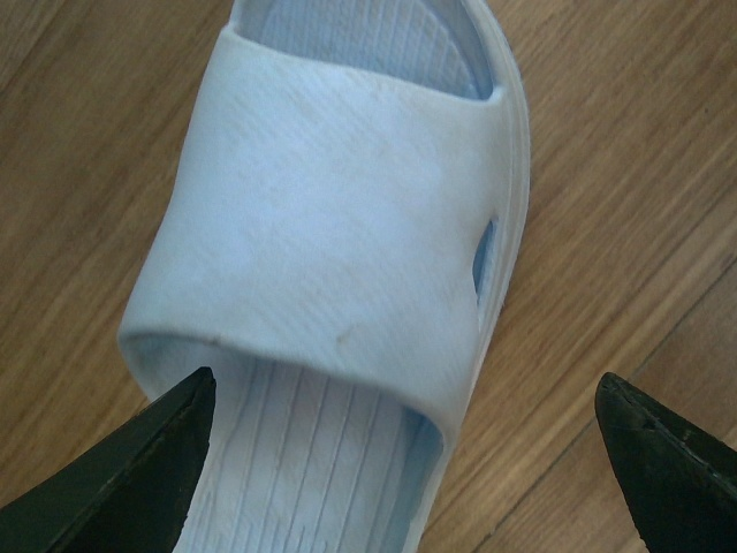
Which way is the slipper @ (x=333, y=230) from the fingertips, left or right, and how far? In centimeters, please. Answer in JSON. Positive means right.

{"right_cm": -1.5}

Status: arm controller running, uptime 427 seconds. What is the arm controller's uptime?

The arm controller's uptime is 427 seconds.

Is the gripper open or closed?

The gripper is open.

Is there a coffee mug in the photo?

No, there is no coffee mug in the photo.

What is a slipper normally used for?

It is worn on the foot, usually indoors, for comfort and protection.

